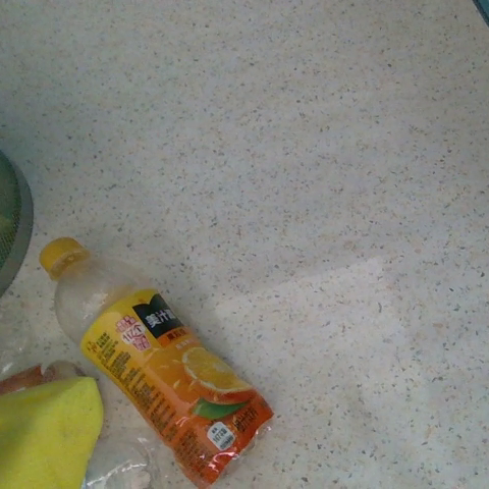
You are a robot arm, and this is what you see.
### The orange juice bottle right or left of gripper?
Left.

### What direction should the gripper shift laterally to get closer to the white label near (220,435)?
Left.

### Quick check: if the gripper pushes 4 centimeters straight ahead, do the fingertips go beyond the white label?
No.

